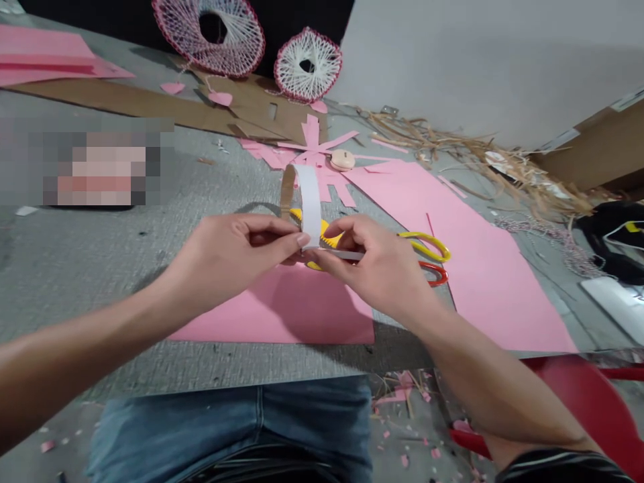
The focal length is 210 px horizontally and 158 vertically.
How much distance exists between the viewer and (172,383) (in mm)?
183

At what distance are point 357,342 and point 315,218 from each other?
193mm

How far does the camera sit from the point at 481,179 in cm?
59.4

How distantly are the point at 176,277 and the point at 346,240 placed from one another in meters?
0.14

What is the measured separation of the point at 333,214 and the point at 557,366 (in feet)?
3.77

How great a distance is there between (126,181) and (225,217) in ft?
0.77

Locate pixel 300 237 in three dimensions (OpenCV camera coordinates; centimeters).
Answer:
(-1.8, -0.5, 18.2)

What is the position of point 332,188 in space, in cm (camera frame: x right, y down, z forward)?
(2.0, -12.7, 38.3)

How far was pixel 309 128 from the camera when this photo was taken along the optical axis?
1.547 feet

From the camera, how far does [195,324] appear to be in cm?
21.2

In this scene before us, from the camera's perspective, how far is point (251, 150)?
1.257 ft

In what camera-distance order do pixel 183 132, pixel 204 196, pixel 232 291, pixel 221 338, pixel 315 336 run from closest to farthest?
pixel 232 291
pixel 221 338
pixel 315 336
pixel 204 196
pixel 183 132

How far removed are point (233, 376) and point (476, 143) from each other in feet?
3.37

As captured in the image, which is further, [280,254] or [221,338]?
[221,338]

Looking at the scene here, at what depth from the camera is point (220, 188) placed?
1.028ft

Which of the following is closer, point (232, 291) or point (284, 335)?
point (232, 291)

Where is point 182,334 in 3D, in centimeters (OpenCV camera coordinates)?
(-13.3, 11.8, 20.4)

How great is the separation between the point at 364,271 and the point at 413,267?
0.04m

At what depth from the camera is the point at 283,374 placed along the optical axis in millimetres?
206

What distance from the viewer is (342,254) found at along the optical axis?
203 mm

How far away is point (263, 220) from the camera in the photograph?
172 millimetres

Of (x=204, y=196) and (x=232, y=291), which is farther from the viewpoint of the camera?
(x=204, y=196)

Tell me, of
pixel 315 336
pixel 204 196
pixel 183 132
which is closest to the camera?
pixel 315 336
